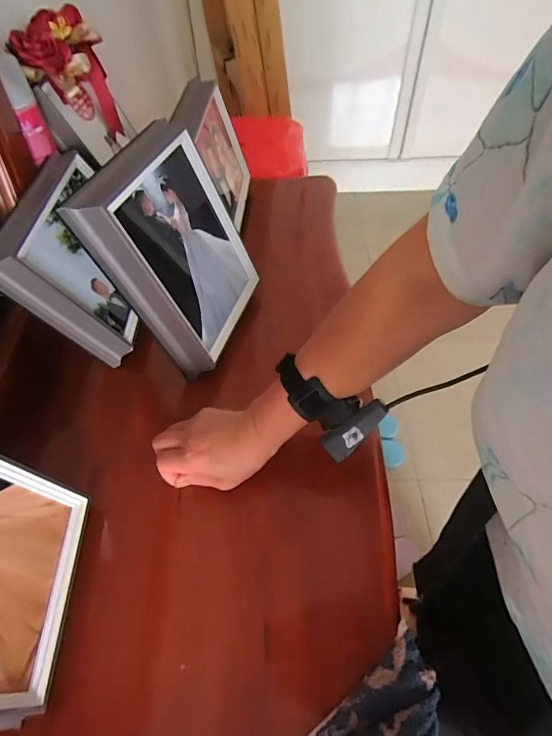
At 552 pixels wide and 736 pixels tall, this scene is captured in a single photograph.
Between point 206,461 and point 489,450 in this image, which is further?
point 206,461

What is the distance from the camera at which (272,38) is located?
1.101 metres

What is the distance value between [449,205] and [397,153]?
5.574ft

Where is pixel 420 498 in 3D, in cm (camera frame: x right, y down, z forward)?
(36.8, 33.0, 106.8)

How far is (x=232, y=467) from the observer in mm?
394

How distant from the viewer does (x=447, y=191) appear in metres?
0.260

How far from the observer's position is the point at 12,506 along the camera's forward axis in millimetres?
335

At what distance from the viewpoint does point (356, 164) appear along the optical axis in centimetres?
169.7

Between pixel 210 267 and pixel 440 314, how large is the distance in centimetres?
28.8

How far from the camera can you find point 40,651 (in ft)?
1.083

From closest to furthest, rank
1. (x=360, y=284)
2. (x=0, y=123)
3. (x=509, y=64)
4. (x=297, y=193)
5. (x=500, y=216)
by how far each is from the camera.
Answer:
(x=500, y=216) → (x=360, y=284) → (x=0, y=123) → (x=297, y=193) → (x=509, y=64)

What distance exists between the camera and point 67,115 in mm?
552

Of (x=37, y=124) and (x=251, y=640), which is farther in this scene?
(x=37, y=124)

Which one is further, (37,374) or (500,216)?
(37,374)

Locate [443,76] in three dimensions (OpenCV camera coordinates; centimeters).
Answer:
(62.3, -108.7, 153.3)

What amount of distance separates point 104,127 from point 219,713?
758 mm

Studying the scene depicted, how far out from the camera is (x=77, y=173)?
0.518m

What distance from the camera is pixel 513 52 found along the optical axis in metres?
1.541

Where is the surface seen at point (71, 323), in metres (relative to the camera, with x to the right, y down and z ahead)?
(-0.227, -0.049, 0.460)

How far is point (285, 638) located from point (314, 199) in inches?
26.78

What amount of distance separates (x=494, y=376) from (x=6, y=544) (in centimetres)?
36.5

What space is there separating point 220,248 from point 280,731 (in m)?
0.489

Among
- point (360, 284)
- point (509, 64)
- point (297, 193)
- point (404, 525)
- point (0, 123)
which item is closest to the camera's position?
point (360, 284)
